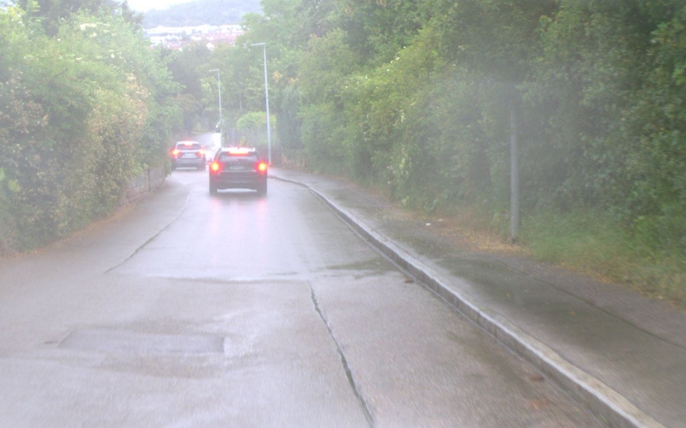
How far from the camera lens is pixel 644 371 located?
9.78 m

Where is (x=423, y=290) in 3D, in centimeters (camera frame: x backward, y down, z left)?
(-1684, 78, -83)

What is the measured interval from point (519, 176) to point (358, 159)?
3640 cm

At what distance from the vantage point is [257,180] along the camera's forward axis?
48.5m

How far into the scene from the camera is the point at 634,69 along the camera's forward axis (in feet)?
50.6

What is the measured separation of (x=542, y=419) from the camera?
9.21 metres

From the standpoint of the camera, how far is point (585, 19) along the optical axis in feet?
58.6

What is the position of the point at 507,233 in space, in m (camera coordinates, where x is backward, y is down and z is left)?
(-23.42, 0.28, -2.37)

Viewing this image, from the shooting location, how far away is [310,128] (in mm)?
71720

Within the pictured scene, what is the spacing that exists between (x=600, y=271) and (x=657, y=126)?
165 centimetres

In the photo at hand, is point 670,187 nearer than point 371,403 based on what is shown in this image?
No

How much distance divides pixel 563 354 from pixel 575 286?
4.74 meters

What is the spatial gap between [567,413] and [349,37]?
154ft

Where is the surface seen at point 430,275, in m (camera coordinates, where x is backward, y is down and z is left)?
(-18.86, 0.71, -1.01)

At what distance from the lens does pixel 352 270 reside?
19.7 meters

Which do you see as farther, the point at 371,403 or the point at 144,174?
the point at 144,174

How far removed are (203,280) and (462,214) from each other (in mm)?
11454

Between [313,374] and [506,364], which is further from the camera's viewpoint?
[506,364]

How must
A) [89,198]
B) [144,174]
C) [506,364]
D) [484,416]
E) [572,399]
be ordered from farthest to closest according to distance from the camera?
1. [144,174]
2. [89,198]
3. [506,364]
4. [572,399]
5. [484,416]

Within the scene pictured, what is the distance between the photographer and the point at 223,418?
9013 millimetres

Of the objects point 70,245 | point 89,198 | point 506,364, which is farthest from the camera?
point 89,198

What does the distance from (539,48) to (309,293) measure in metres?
5.78

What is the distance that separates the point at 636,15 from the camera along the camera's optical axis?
51.9 feet
